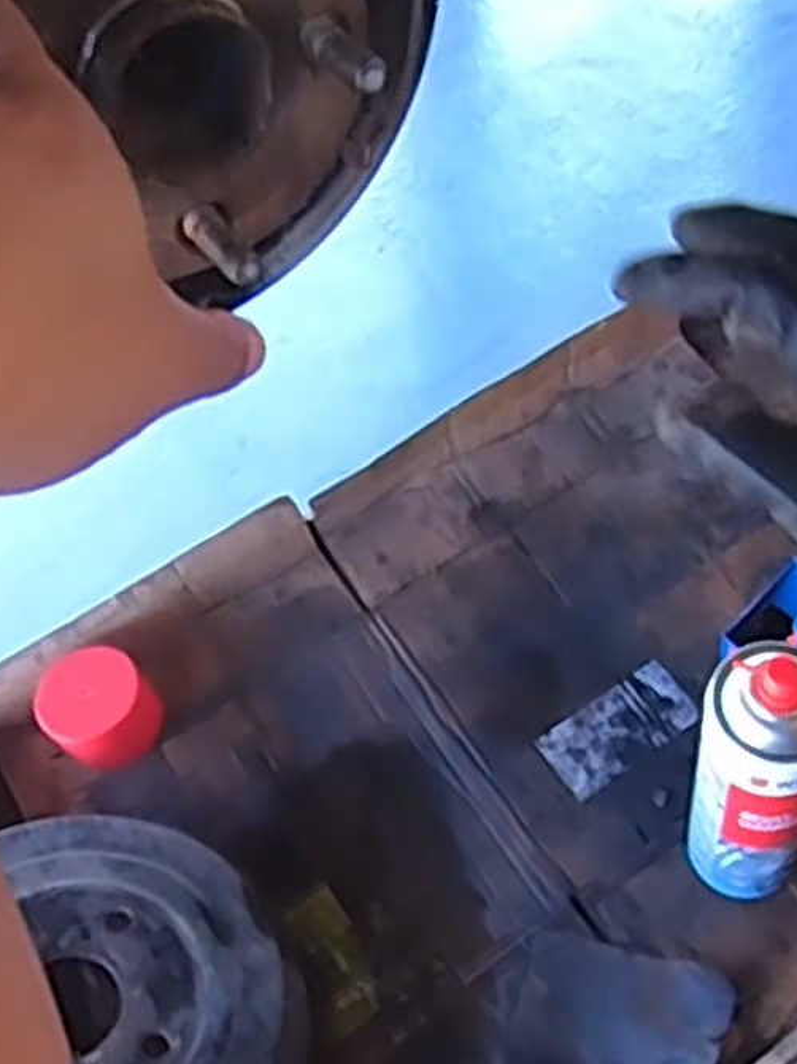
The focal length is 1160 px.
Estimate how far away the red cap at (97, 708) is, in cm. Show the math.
Opposite edges: (60, 657), (140, 759)
True size: about 8.2 cm
Apparent size = sqrt((140 - 60)^2 + (759 - 657)^2) = 130 px
Distance from the camera = focal length * true size / apparent size = 1160 * 8.2 / 130 = 73.2 cm
